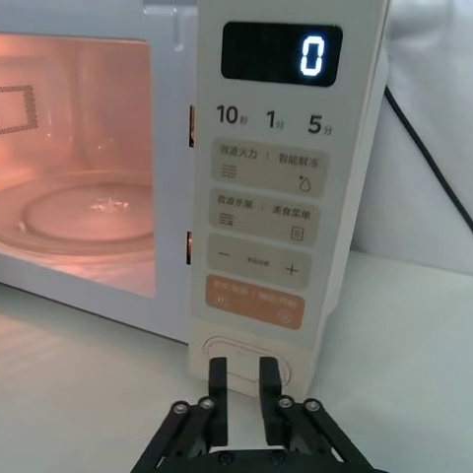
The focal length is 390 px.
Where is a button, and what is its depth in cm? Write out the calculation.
Pixel: (251, 260)
Endpoints: (208, 250), (309, 273)
Apparent span = sqrt((309 - 208)^2 + (273 - 250)^2) = 104 px
Real span ≈ 5.8 cm
Distance = focal length * real span / apparent span = 390 * 5.8 / 104 = 21.8 cm
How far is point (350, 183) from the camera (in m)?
0.181
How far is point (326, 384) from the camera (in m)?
0.291
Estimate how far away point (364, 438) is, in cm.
25.0
